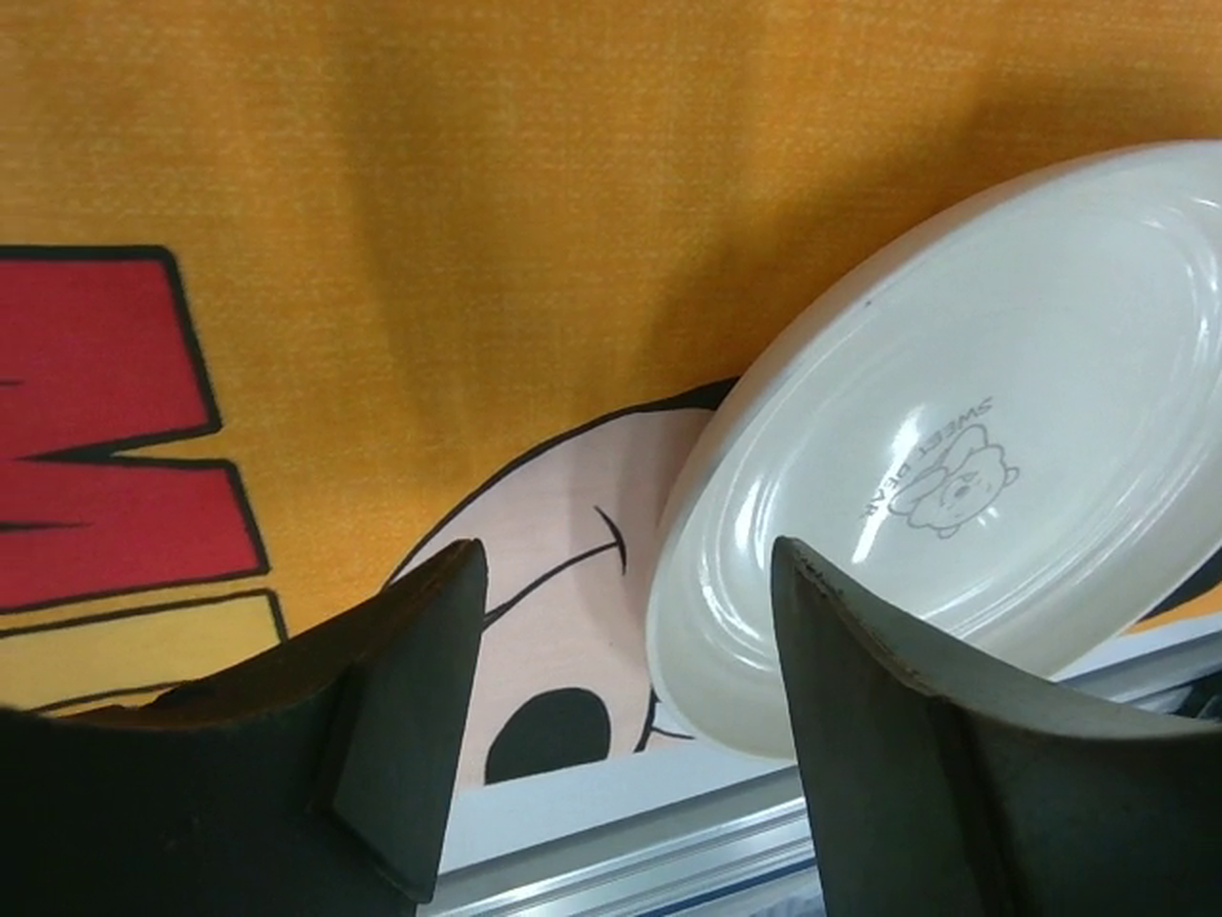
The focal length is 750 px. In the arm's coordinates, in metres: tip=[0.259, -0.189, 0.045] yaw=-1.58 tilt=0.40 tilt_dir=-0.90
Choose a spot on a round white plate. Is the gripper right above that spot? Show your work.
Round white plate: at (990, 440)
Spot straight below the gripper: (586, 472)
Error right in the image ≈ 0.113 m
Error up in the image ≈ -0.013 m, ignoring height (the point only appears above the landing spot because of the viewpoint)
Image right, in the arm's axes = (cos(yaw), sin(yaw)) = (cos(-1.58), sin(-1.58)) = (-0.009, -1.000)
Image up, in the arm's axes = (-sin(yaw), cos(yaw)) = (1.000, -0.009)
Move = error right · image right + error up · image up = 0.113 · (-0.009, -1.000) + (-0.013) · (1.000, -0.009) = (-0.014, -0.113) m
New position = tip + move = (0.259, -0.189) + (-0.014, -0.113) = (0.245, -0.302) m
Length of the move = √((-0.014)² + (-0.113)²) = 0.114 m
Lined up (within 0.02 m)? 0.114 ≥ 0.02, so no
